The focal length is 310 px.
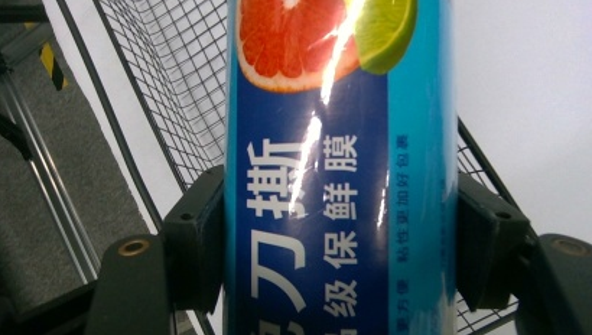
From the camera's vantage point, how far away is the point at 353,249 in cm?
6.0

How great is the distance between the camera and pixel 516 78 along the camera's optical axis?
0.725ft

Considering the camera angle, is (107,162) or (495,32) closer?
(495,32)

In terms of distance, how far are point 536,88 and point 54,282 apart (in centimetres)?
132.9

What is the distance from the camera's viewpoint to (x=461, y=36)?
0.231 metres

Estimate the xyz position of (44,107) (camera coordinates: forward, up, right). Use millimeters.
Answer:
(1100, 211, -888)

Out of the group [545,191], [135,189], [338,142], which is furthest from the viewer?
[135,189]

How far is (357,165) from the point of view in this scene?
0.198 ft

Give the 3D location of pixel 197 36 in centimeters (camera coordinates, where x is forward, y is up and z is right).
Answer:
(27.4, 11.5, -8.7)

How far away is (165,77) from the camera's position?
0.906 feet

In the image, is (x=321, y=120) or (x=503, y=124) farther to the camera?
(x=503, y=124)

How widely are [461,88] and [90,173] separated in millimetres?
1141

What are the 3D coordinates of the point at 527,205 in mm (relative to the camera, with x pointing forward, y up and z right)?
(212, -26, 159)

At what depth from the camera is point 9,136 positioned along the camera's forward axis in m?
1.062

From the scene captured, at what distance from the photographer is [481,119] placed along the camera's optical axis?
0.223m

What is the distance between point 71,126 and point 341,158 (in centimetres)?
128.1

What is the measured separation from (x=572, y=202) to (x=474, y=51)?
12.4 cm

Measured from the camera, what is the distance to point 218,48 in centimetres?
26.8

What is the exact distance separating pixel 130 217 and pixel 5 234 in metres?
0.495

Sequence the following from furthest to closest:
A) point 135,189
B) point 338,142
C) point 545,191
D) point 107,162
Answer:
point 107,162 > point 135,189 > point 545,191 > point 338,142

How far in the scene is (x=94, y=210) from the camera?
3.342 ft

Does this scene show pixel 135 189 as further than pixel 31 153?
No

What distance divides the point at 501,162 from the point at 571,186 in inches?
1.76
